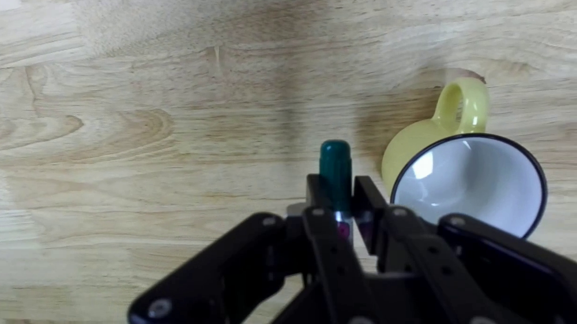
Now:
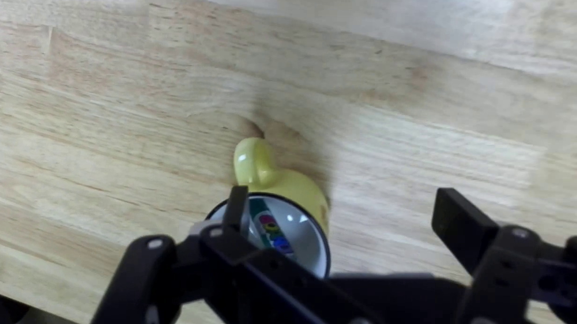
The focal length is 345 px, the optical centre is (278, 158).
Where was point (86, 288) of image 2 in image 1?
hidden
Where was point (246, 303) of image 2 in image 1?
on the gripper
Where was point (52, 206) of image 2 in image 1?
hidden
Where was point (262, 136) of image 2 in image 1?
[482, 82]
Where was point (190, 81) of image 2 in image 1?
[387, 50]
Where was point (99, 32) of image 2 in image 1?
[273, 33]
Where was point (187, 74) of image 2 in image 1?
[383, 44]
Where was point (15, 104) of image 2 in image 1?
[192, 140]
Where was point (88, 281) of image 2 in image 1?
hidden
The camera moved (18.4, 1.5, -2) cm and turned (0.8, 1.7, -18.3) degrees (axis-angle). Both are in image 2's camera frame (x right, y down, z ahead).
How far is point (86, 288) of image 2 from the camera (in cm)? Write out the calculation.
Match in image 1: hidden, so can't triangulate
Estimated depth ≈ 39.3 cm
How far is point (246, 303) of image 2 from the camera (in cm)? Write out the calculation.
Match in image 1: it moves with the camera, so can't triangulate
Estimated depth ≈ 9.7 cm
